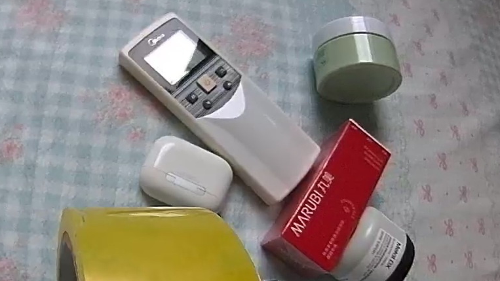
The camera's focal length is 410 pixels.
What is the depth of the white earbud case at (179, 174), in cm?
26.0
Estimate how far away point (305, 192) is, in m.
0.25
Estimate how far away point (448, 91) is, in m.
0.34
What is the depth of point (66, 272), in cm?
14.3
